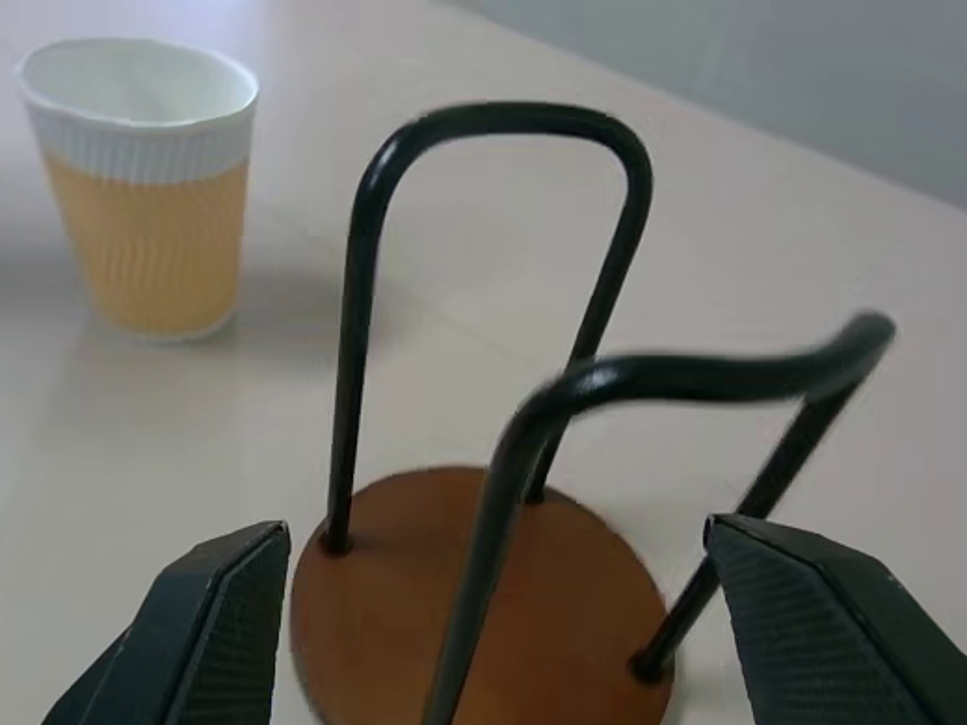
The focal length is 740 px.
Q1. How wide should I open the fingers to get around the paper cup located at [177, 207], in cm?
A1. 6.2 cm

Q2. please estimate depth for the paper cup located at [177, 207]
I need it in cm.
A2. 24.0 cm

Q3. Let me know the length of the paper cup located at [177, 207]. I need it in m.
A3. 0.101 m

